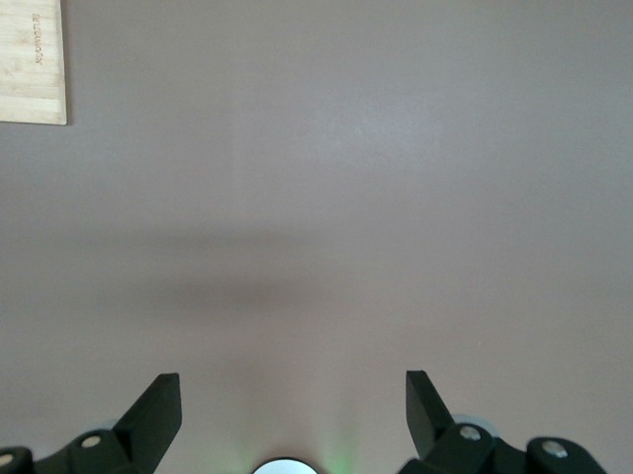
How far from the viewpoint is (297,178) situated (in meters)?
0.622

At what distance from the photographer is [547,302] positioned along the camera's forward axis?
66.2 centimetres

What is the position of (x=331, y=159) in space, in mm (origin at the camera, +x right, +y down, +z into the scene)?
(21, -128, 618)

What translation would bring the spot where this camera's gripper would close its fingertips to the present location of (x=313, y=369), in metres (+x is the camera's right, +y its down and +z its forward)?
(0.000, 0.174, 0.516)

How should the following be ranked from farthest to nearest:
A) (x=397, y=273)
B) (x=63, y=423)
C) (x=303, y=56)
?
1. (x=63, y=423)
2. (x=397, y=273)
3. (x=303, y=56)

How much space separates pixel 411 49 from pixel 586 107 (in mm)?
296

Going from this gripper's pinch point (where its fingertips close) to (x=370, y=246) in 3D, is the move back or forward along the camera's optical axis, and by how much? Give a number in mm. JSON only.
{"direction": "forward", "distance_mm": 479}

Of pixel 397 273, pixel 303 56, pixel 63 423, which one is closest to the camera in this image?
pixel 303 56

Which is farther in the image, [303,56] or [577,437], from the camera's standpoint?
[577,437]

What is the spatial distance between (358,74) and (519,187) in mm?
321

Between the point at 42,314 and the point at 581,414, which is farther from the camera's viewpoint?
the point at 581,414

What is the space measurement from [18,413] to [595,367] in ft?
3.440

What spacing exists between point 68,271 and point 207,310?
24.3cm

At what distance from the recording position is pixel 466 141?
615mm

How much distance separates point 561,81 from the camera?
23.61 inches

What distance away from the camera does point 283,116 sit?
1.986ft

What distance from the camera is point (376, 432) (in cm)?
70.3

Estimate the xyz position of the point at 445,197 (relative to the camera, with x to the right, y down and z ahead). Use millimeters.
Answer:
(208, -69, 630)

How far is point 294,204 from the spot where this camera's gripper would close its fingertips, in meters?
0.481

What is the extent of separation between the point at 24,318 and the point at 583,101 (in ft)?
3.286

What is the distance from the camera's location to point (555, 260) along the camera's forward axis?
64.9cm

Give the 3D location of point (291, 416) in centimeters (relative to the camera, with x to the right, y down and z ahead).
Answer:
(-5.1, 32.5, 69.6)

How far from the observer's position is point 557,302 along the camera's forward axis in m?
0.663

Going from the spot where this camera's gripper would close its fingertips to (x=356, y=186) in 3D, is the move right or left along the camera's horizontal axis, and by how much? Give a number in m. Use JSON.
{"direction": "right", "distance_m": 0.072}

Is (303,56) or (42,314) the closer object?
(303,56)

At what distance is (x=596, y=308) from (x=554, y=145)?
0.977ft

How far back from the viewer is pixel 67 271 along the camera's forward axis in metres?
0.645
